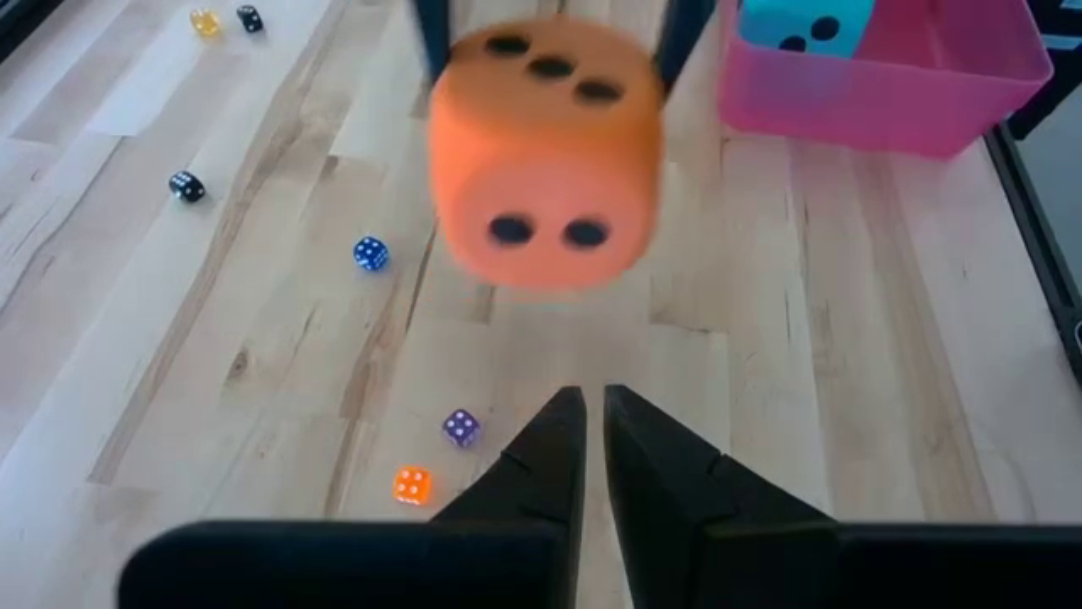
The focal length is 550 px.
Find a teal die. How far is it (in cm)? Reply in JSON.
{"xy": [817, 26], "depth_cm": 35.0}
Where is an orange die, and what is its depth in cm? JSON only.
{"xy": [415, 476], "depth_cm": 25.6}
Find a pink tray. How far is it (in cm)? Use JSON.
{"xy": [915, 102], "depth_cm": 33.7}
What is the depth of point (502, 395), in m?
0.284
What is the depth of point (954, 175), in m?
0.367
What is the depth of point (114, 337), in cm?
29.6
